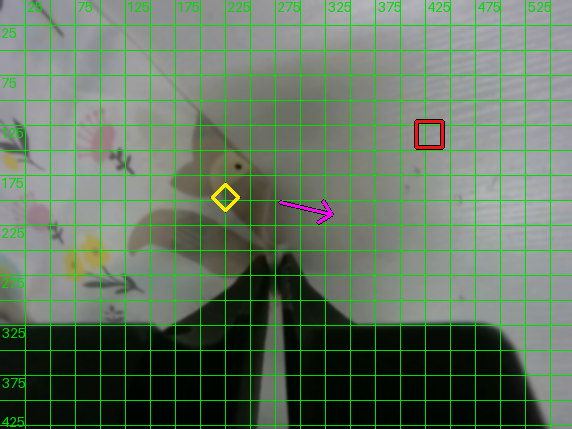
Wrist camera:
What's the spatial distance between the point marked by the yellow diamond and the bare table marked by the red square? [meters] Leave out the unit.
0.076
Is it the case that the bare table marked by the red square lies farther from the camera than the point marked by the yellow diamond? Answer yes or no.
no
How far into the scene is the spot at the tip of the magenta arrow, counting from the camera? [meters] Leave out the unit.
0.131
